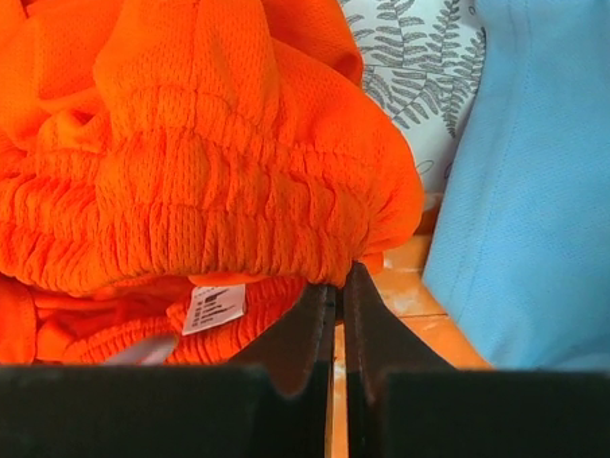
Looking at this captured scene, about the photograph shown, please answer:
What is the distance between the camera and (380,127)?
0.150 metres

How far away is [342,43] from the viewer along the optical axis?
17.2 centimetres

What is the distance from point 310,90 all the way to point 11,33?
141mm

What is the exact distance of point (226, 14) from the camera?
5.55 inches

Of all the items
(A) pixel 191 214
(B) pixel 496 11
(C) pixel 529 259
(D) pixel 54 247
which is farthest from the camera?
(C) pixel 529 259

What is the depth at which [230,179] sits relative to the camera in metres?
0.131

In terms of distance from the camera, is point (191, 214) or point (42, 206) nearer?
point (191, 214)

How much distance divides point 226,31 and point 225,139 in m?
0.030

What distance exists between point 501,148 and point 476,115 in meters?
0.020

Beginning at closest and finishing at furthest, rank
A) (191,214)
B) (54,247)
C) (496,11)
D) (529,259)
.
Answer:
(191,214)
(54,247)
(496,11)
(529,259)

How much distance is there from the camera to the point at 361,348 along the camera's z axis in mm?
86

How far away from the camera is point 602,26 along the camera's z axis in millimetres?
191

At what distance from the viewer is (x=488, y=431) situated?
0.031 m

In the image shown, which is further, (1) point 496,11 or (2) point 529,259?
(2) point 529,259

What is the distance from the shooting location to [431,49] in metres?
0.240

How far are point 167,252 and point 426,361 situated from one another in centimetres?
7.1

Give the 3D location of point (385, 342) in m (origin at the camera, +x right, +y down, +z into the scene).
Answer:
(0.013, 0.019, 0.087)

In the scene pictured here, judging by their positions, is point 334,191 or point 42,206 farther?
point 42,206

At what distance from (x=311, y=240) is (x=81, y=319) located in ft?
0.511

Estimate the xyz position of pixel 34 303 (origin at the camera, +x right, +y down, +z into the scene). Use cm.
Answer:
(-11.8, 3.3, 24.2)

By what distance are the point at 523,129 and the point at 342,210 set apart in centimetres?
13.5

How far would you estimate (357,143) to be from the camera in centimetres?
14.6

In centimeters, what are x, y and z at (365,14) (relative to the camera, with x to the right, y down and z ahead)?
(2.8, -9.8, 23.6)
